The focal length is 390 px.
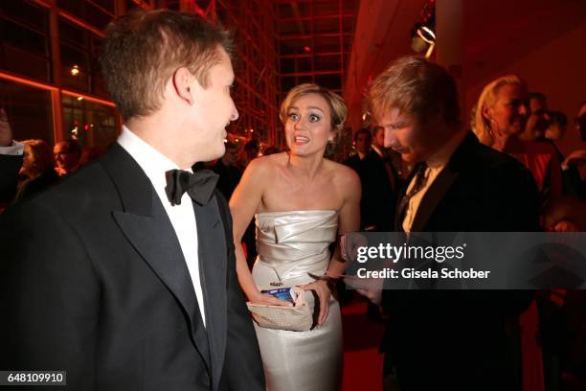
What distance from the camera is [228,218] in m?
1.16

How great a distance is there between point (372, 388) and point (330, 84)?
21819 mm

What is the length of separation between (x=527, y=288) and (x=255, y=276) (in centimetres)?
135

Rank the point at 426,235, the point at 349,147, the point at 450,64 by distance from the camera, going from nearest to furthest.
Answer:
the point at 426,235 < the point at 450,64 < the point at 349,147

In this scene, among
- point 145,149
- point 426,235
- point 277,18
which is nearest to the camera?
point 145,149

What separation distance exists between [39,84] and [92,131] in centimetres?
140

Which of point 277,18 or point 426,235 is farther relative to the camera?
point 277,18

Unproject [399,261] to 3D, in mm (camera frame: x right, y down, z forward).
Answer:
(381, 234, 1396)

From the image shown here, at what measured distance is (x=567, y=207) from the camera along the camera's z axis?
6.04ft

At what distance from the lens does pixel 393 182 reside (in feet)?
14.1

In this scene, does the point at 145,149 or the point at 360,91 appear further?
the point at 360,91

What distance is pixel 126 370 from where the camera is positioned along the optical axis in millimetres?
777

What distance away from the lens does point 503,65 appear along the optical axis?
10.6 m

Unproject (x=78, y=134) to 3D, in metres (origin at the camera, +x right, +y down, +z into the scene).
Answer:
(-3.52, -1.00, 6.44)

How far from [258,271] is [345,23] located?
22108mm

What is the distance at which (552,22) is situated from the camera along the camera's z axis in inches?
276

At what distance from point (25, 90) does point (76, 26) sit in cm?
155

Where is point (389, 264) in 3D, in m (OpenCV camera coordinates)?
(0.36, 0.26, 1.48)

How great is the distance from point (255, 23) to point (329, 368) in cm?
1676

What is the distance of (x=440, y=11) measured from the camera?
356 cm

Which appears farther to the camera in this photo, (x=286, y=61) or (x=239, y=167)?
(x=286, y=61)

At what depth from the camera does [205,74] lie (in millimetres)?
917

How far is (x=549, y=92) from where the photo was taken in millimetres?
8078
